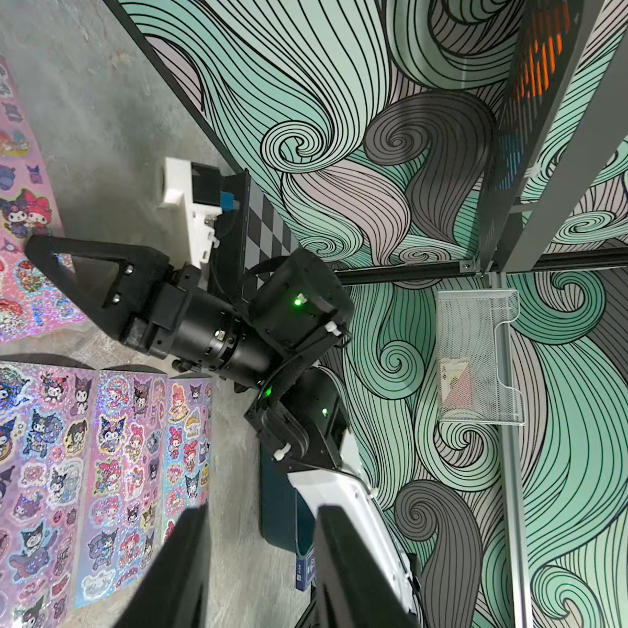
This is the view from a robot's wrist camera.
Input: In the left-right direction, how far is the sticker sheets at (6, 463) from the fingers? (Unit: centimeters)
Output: left: 16.6
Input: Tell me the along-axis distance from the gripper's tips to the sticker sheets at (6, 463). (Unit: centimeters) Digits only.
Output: 10.1
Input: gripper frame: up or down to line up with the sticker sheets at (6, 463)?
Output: down
